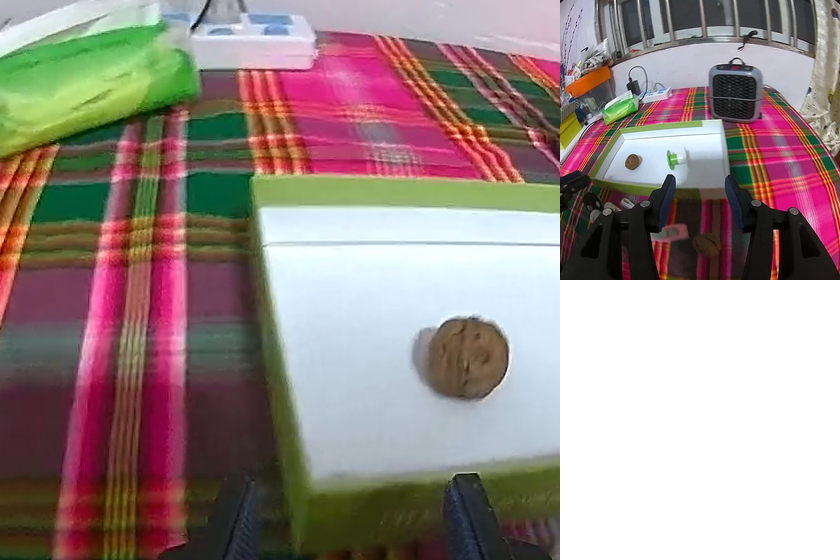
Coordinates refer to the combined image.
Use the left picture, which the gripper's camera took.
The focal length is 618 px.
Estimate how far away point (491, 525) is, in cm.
9.9
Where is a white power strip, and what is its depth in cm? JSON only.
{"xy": [256, 40], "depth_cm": 41.0}
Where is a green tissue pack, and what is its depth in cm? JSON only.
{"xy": [79, 81], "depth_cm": 30.6}
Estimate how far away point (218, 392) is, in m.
0.203
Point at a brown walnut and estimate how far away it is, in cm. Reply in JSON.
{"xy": [470, 358], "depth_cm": 20.2}
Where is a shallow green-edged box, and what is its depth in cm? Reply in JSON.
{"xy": [551, 475], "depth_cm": 16.1}
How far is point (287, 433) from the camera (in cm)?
17.0
